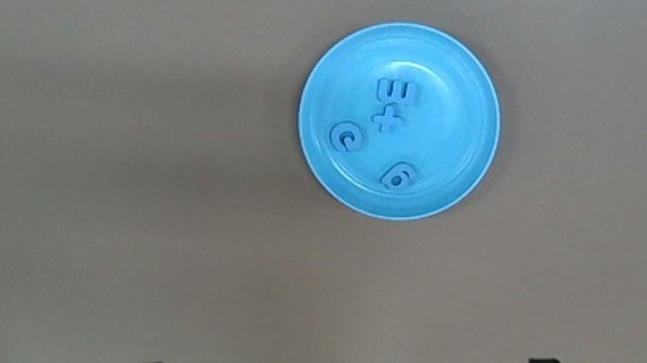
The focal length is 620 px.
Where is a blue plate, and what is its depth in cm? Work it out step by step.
Pixel: (400, 106)
Opposite edges: (298, 121), (498, 121)
Size in pixels = 498 - 298 = 200 px
Actual size ≈ 19.6 cm
Distance from the camera = focal length * actual size / size in pixels = 620 * 19.6 / 200 = 60.8 cm
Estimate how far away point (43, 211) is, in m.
0.663
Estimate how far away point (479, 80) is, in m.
0.592
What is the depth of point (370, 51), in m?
0.600
